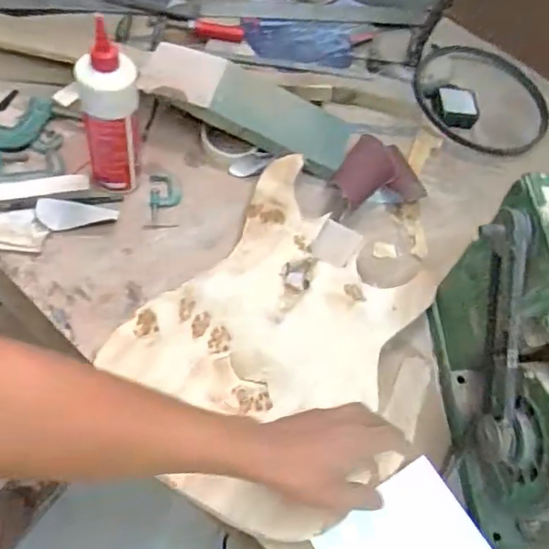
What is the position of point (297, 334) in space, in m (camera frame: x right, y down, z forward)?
(0.025, 0.068, 0.638)

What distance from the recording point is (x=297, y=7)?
0.967 meters

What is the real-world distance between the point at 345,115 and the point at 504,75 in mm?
310

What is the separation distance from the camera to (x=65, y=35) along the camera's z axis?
2.673 feet

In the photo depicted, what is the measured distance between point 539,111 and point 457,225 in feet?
0.925

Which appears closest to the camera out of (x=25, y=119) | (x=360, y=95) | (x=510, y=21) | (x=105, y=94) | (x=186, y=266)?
(x=105, y=94)

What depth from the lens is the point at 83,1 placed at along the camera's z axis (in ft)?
2.852

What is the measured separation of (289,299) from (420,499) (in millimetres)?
253

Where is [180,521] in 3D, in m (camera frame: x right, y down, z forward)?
(-0.195, 0.511, 1.174)

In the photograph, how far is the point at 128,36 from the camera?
0.867 m

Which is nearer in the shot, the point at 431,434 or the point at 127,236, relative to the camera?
the point at 431,434

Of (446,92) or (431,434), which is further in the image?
(446,92)

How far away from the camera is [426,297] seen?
0.688 m

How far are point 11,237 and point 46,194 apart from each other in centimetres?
7.0

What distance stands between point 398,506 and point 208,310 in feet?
0.944

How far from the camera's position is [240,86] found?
804 millimetres

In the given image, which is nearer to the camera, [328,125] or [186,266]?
[186,266]

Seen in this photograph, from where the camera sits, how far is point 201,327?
62.0cm

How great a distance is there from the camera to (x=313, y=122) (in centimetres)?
83.5

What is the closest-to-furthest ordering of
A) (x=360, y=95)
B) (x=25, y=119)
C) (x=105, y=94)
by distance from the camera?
1. (x=105, y=94)
2. (x=25, y=119)
3. (x=360, y=95)

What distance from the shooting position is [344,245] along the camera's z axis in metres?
0.708

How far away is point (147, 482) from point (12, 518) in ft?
0.876

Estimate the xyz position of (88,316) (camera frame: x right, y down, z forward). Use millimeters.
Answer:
(-217, 49, 664)
